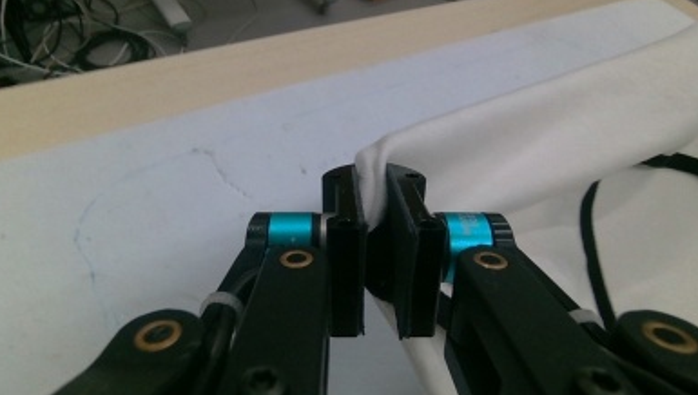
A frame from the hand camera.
Relative to the camera, the point at column 120, row 292 sits at a depth of 162 millimeters.
From the camera's viewpoint, the farther of the point at column 160, row 105 and the point at column 184, row 2 is the point at column 184, row 2.
The distance from the camera to the point at column 642, row 9 comes out to 437 millimeters.
